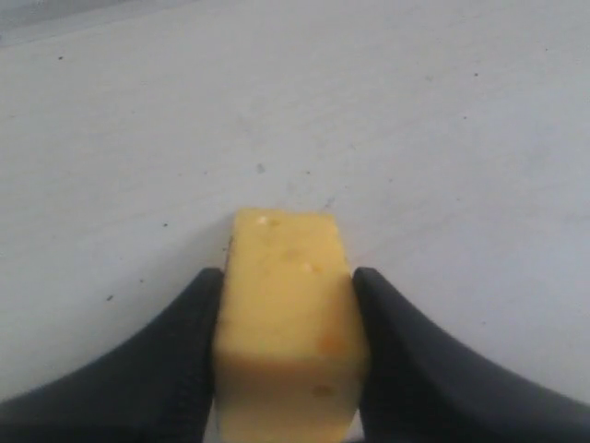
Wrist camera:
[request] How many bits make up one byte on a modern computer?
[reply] Eight bits
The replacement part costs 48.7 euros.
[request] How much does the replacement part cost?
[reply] 48.7 euros
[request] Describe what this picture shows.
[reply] Two dark gripper fingers are on either side of a yellow, spongy-looking block above a pale surface dotted with small dark specks.
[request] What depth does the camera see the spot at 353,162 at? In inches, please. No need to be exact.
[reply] 7 inches
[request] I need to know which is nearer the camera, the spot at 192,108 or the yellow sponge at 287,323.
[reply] the yellow sponge at 287,323
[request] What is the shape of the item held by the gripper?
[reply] It is a roughly rectangular block.
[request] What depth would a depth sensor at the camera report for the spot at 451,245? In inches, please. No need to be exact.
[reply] 6 inches
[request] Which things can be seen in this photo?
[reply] A yellow block-like object, two dark gripper fingers and a pale speckled surface are in view.
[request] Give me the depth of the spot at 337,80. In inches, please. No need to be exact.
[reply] 7 inches
